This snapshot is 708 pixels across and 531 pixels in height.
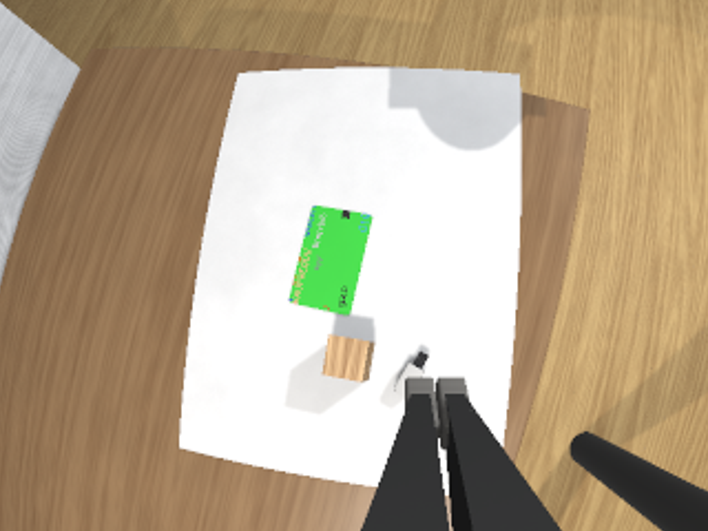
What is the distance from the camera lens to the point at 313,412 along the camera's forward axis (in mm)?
370

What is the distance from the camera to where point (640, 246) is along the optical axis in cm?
115.6

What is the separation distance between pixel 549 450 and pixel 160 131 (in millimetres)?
1158

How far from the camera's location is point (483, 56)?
135.3 cm

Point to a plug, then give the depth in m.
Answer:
[410,370], 0.350 m

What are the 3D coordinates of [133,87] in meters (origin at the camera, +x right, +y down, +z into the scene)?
(-0.255, -0.206, 0.478)

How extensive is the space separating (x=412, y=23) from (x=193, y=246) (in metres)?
1.323

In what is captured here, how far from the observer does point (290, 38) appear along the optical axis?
150.0cm

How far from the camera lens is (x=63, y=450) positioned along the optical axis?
1.349ft

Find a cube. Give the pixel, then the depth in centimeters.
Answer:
(348, 359), 34.2 centimeters

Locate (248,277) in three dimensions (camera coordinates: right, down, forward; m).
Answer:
(-0.091, 0.010, 0.402)

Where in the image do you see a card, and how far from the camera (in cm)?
(330, 259), 39.0 cm

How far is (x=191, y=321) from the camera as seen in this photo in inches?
15.96

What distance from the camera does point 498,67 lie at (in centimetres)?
133.6

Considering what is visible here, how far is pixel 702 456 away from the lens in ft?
3.288
